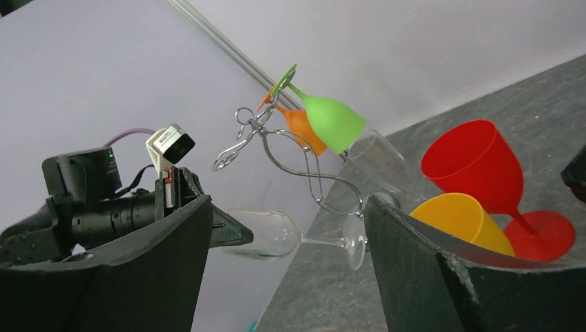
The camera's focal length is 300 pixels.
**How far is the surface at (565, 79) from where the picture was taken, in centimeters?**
48.7

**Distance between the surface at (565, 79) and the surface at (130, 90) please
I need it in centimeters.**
93.6

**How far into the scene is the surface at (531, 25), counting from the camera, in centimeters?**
52.5

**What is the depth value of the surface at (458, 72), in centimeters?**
65.6

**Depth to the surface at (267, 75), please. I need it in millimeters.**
990

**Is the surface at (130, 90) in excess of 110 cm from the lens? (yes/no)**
No

